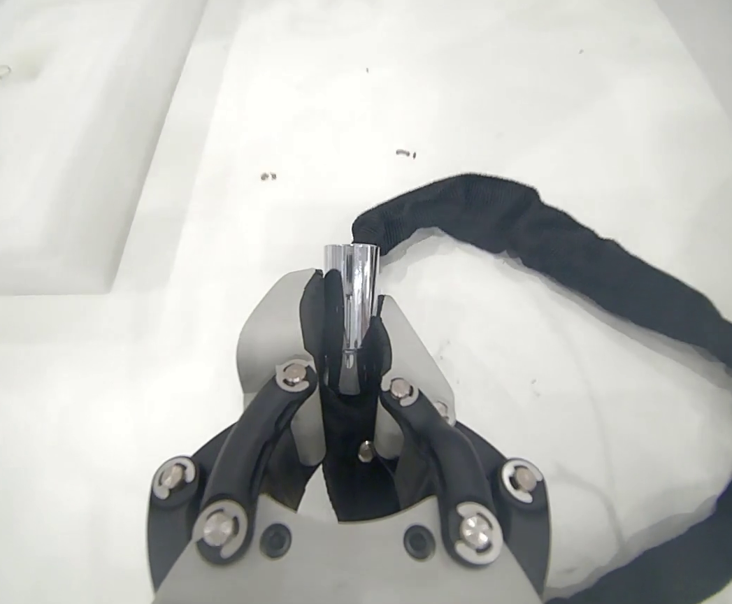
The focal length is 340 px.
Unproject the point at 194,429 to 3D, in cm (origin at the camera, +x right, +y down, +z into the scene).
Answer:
(-7.6, 5.6, 14.2)

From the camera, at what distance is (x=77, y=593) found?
11.9 centimetres

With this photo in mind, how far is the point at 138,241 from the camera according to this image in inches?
7.03

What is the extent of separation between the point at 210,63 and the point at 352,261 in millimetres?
223

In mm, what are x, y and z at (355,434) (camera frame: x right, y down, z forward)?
(-3, 42, 105)

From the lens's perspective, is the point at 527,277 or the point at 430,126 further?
the point at 430,126

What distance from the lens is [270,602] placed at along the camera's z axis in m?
0.050

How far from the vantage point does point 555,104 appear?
0.201 metres

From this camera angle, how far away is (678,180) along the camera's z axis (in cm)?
17.9

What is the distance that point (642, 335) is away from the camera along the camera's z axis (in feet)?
0.488

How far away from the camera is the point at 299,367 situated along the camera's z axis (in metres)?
0.086

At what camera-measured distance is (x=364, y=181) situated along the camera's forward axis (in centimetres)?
18.6

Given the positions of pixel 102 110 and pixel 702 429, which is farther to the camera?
pixel 102 110

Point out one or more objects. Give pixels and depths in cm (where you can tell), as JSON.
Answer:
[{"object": "chrome lock barrel", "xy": [354, 287], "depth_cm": 11.2}, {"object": "cable lock", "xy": [623, 264]}]

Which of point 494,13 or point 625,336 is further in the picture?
point 494,13

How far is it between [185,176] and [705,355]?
0.280 m

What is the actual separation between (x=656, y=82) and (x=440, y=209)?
184 millimetres

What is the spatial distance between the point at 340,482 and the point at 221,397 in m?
0.071
